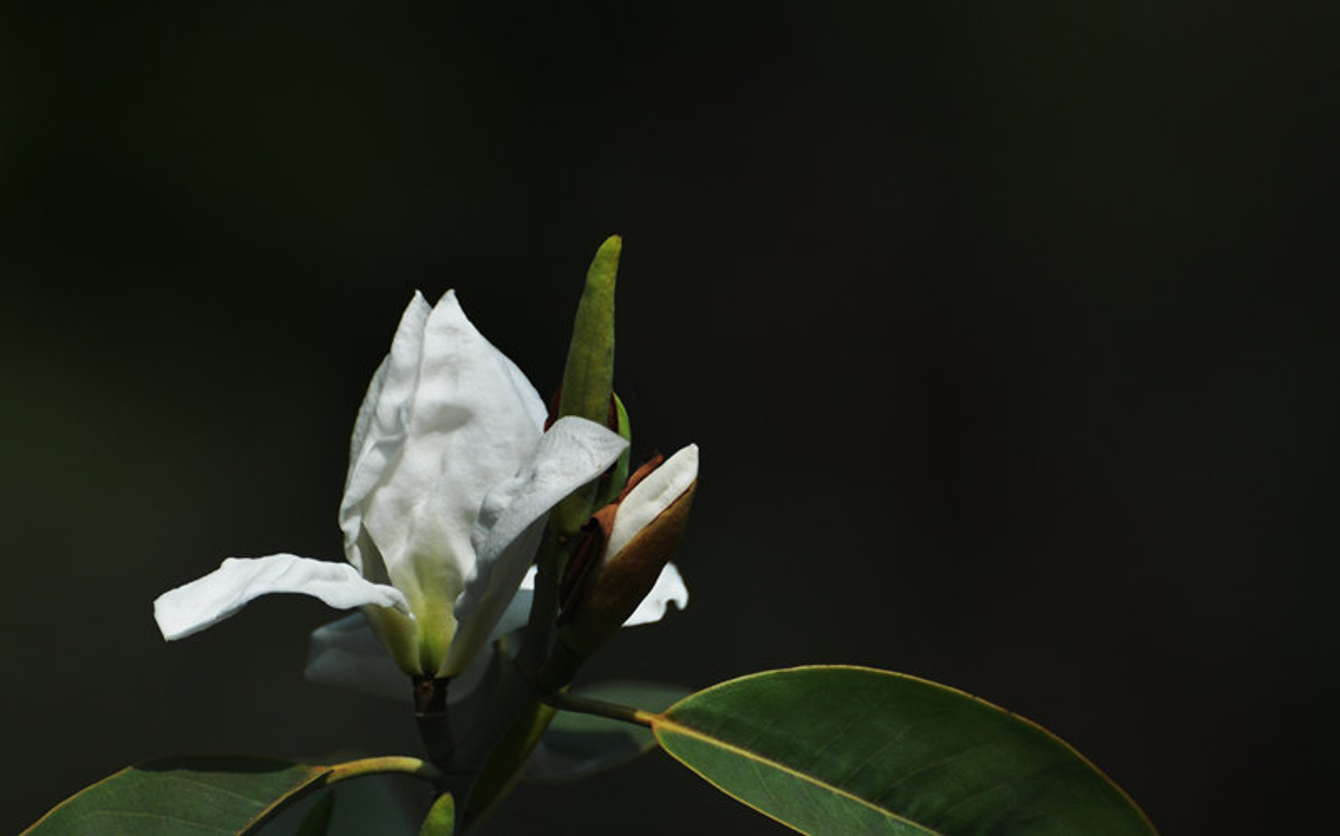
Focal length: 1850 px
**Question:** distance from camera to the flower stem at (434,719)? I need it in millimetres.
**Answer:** 214 mm

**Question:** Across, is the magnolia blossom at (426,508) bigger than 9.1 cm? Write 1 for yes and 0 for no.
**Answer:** 0

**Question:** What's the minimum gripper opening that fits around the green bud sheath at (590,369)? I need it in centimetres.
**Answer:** 0.5 cm

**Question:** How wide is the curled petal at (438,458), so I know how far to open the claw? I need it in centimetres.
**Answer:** 1.7 cm

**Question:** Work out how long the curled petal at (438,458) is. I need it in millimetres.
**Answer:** 42 mm

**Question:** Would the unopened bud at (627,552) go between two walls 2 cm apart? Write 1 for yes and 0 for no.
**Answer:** 1

